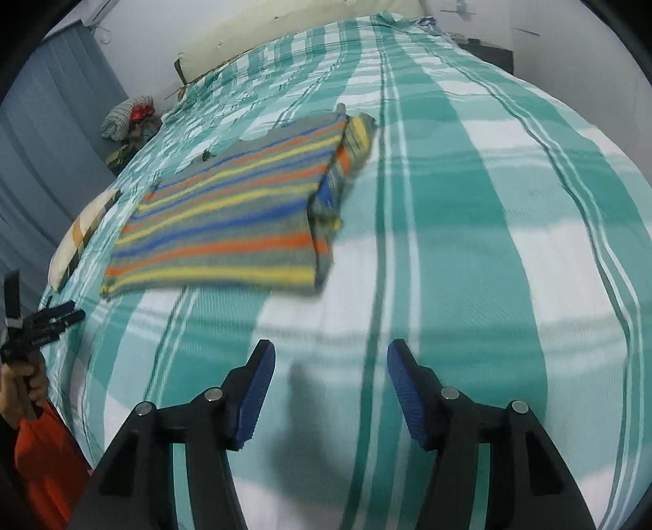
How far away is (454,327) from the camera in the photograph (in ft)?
0.426

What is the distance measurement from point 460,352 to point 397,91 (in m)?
0.416

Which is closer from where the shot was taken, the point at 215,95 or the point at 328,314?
the point at 328,314

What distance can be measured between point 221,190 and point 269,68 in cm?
127.9

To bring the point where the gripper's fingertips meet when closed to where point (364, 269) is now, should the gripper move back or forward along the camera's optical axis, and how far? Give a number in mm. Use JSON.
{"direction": "forward", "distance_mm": 40}

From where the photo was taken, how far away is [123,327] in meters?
0.214

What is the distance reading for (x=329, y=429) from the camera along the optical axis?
11.9 centimetres

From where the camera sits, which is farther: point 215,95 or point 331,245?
point 215,95

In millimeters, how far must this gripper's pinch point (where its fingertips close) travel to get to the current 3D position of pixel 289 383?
36

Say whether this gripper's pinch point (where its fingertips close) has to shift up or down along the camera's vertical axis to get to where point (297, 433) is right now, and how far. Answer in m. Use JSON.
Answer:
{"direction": "down", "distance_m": 0.049}

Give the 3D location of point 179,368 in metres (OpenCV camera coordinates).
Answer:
(-0.117, 0.070, 0.166)

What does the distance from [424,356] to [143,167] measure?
973mm

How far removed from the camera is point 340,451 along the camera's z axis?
4.36 inches

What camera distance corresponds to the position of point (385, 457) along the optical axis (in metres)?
0.103

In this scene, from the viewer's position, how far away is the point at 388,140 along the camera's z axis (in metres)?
0.245

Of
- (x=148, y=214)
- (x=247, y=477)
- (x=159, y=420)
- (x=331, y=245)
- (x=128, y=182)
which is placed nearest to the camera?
(x=159, y=420)

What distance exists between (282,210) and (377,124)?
177mm

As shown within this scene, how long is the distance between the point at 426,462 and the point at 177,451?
16.2 cm

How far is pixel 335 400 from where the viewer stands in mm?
127

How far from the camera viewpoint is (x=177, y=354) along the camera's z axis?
0.174 m

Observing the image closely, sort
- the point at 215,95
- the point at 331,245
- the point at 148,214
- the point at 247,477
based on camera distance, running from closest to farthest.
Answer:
the point at 247,477, the point at 331,245, the point at 148,214, the point at 215,95

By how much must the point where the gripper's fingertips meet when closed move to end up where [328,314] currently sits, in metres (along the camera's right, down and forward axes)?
(-0.002, -0.014, 0.029)

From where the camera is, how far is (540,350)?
10.3 centimetres

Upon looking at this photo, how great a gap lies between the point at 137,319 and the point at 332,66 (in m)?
0.946

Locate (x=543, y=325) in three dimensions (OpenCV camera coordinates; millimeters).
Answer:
(127, 27, 110)

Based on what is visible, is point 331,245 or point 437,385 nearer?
point 437,385

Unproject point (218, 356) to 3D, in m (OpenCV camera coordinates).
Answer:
(-0.078, 0.054, 0.163)
